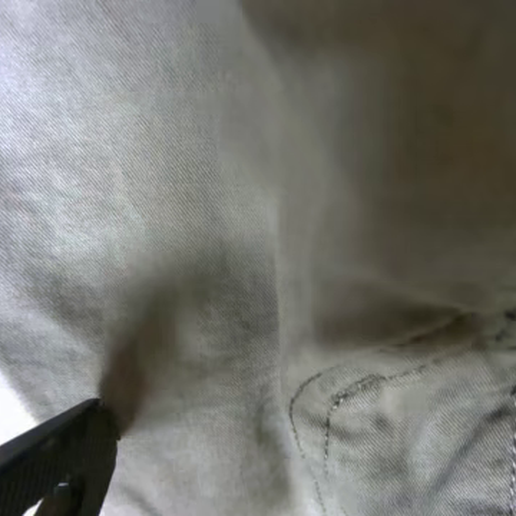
Q1. what in-plane offset gets the end effector aligned with the cloth at (x=297, y=221) in the wrist cam view
(a) 0.2 inches to the left, 1.7 inches down (b) 0.2 inches to the left, 1.7 inches up
A1. (b) 0.2 inches to the left, 1.7 inches up

Q2. distance camera the cloth at (x=297, y=221)
(a) 12.1 inches (b) 1.6 inches (c) 3.1 inches (d) 6.1 inches
A2. (c) 3.1 inches

